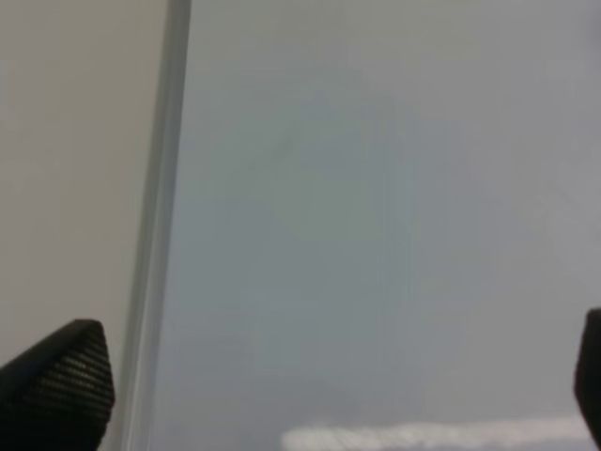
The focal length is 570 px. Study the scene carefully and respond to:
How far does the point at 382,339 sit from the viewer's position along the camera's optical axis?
0.39m

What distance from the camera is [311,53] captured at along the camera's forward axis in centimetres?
49.8

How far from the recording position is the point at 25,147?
0.38m

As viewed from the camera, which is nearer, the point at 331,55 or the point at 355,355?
the point at 355,355

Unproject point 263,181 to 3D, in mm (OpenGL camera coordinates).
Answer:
(-28, 32, -447)

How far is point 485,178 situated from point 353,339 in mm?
159

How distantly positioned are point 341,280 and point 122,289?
0.526 feet

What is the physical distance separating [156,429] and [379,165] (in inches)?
9.73

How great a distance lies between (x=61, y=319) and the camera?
375mm

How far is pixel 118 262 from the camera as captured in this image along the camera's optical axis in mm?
425

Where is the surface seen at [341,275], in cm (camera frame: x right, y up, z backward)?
(3.0, -3.8, -41.0)

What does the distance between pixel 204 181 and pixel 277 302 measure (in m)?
0.12

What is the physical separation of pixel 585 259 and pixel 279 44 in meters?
0.30

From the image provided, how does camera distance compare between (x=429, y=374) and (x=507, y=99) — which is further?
(x=507, y=99)

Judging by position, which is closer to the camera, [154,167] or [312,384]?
[312,384]

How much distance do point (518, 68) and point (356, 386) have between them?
0.29 metres

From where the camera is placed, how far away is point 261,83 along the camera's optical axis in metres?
0.49

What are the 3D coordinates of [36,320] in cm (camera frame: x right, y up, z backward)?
(-16.6, -6.2, -36.4)

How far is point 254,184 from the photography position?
1.465 feet

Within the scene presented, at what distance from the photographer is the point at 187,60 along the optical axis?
0.51 metres

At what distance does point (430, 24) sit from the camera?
0.50 metres
